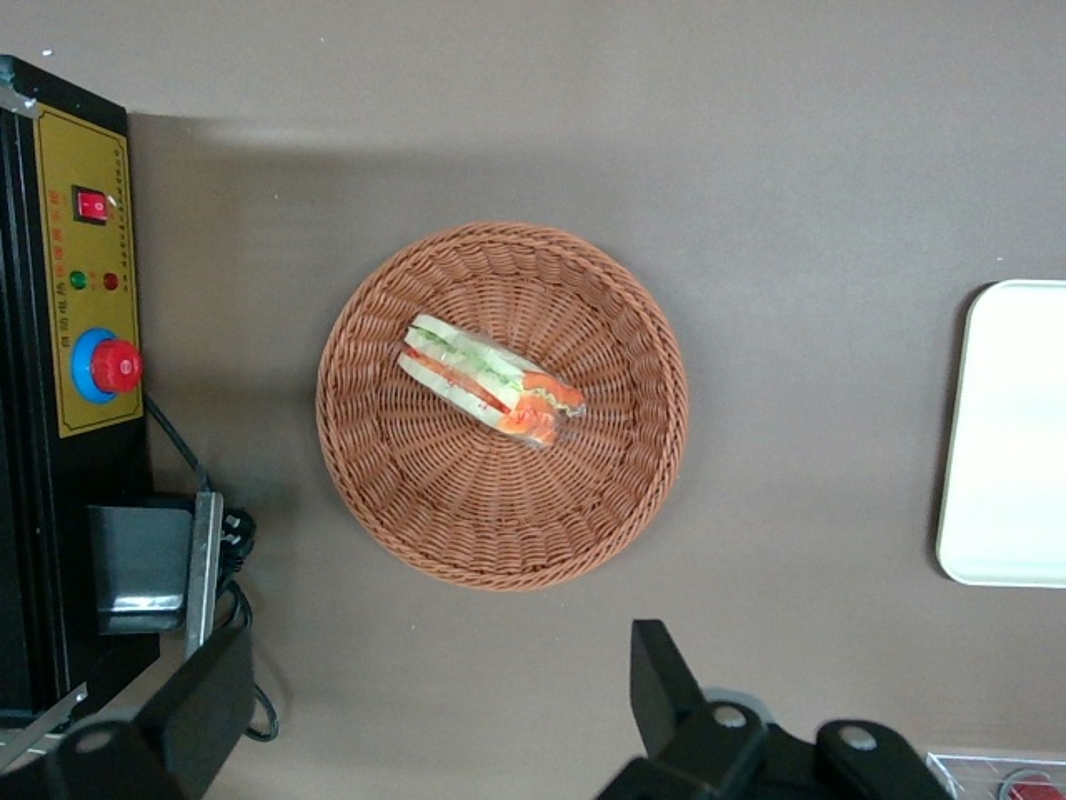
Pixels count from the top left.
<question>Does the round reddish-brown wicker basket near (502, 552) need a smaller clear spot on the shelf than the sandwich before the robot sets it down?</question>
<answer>No.</answer>
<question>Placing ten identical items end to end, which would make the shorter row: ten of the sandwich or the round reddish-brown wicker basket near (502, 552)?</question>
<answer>The sandwich.</answer>
